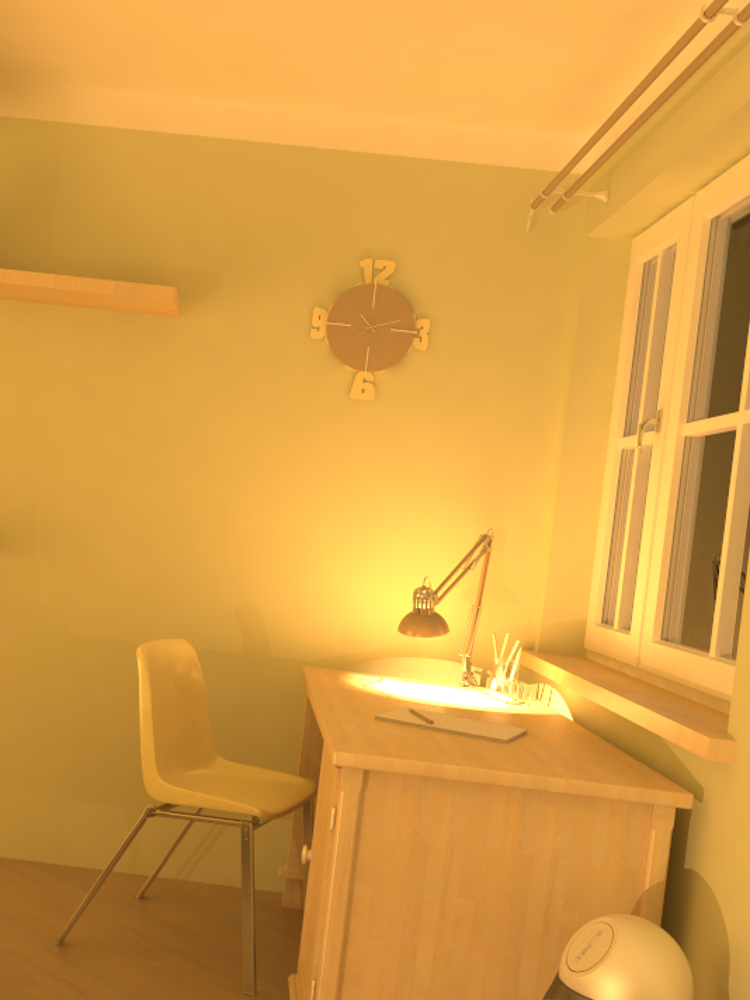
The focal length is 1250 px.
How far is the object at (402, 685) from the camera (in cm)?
355.2
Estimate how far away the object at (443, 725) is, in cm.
284.7
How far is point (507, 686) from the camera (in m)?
3.460
